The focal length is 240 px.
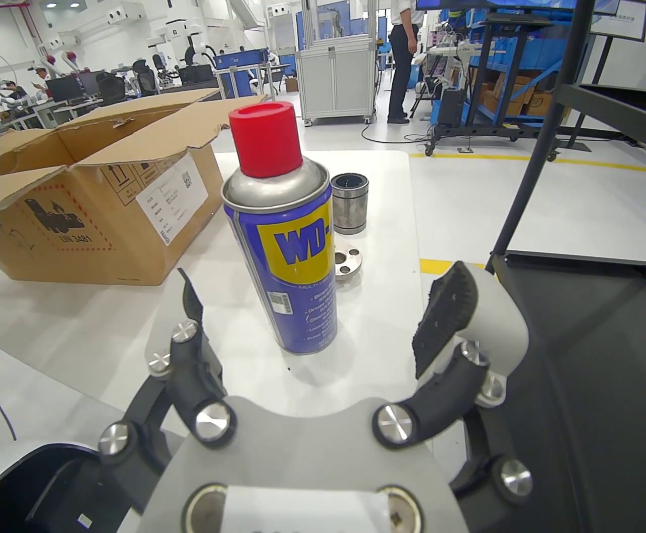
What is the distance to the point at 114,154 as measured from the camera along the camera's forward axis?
8.18 inches

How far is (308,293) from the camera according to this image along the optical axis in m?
0.17

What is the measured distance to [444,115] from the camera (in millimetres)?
2116

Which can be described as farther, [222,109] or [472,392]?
[222,109]

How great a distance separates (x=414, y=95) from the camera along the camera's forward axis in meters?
3.70

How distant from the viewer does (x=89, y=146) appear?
0.42m

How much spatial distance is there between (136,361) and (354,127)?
3442 millimetres

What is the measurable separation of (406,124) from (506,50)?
47.73 inches

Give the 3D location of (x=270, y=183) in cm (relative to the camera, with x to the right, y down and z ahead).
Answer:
(-2.2, -3.8, 12.1)

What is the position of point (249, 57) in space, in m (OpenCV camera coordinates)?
(-0.773, -2.455, 2.803)

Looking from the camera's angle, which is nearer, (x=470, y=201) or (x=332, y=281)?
(x=332, y=281)

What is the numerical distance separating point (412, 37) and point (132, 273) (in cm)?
339.4

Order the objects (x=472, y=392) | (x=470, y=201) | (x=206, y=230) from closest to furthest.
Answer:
(x=472, y=392) → (x=206, y=230) → (x=470, y=201)

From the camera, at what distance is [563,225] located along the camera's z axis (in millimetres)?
1248

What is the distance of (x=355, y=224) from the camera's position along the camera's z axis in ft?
1.10

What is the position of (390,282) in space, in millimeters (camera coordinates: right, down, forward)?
(89, 26, 277)

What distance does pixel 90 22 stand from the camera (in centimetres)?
394.0

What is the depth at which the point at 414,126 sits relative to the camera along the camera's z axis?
2846mm

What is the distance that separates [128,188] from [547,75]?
3.45 m

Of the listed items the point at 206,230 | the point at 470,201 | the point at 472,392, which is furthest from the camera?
the point at 470,201

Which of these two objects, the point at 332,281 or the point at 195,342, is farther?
the point at 332,281

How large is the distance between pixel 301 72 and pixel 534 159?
3.45 m

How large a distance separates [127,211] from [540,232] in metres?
1.74
